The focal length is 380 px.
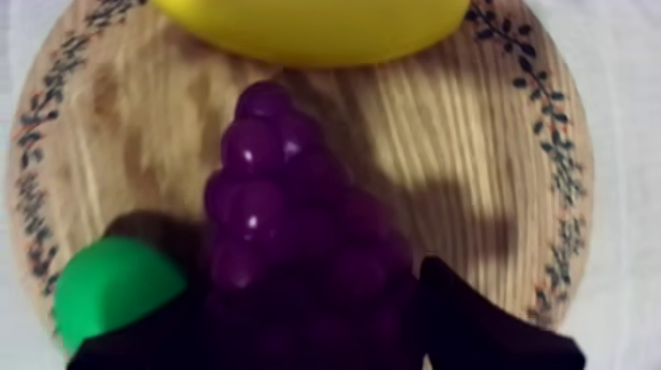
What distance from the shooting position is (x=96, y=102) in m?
0.148

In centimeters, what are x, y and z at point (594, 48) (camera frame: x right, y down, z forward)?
(13.4, -7.3, 16.0)

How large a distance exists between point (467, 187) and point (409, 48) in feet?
0.221

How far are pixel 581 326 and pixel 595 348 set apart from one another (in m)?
0.028

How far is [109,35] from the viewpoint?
0.142m

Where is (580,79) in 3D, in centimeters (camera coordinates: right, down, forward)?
(12.3, -5.5, 16.3)

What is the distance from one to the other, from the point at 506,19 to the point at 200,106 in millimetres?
142

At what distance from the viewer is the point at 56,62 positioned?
5.52 inches

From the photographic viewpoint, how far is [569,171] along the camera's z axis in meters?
0.160

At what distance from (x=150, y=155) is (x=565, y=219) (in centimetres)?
19.7

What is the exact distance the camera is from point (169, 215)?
15.9 centimetres

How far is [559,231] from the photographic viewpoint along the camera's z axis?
16.4 cm

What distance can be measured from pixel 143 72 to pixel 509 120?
16.5 centimetres

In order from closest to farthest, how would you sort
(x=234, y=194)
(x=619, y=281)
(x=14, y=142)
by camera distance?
1. (x=234, y=194)
2. (x=14, y=142)
3. (x=619, y=281)

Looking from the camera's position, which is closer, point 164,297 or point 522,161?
point 164,297

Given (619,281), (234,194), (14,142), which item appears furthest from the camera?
(619,281)

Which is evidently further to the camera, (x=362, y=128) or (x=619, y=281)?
(x=619, y=281)

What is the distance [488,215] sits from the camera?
0.166m

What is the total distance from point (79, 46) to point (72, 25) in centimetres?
1.3

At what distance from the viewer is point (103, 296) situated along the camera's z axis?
4.34 inches

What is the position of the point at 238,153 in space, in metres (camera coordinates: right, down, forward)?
(-0.031, -0.010, 0.114)

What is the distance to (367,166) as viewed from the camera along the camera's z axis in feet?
0.531
